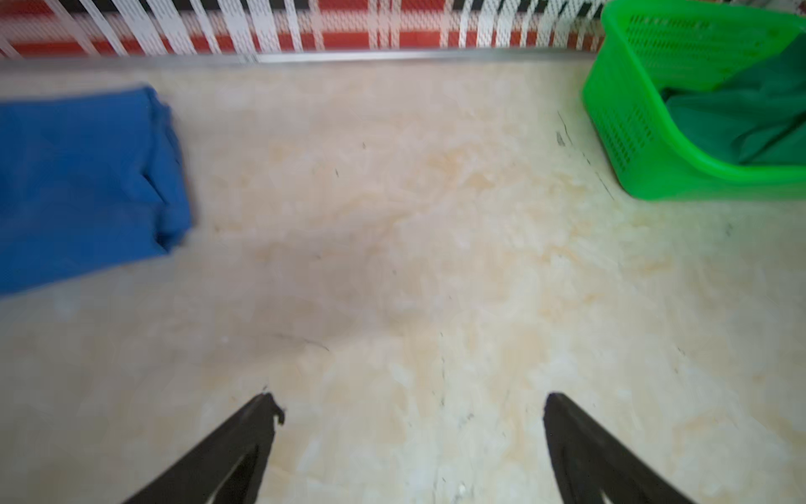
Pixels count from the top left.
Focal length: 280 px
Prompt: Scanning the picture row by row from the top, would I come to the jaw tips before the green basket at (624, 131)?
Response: No.

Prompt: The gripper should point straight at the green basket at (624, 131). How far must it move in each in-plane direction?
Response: 263 mm right and 55 mm up to line up with the green basket at (624, 131).

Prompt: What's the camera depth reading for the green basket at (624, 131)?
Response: 336 mm from the camera.

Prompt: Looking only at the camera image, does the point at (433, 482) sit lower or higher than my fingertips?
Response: In the camera image, the point at (433, 482) appears lower than the fingertips.

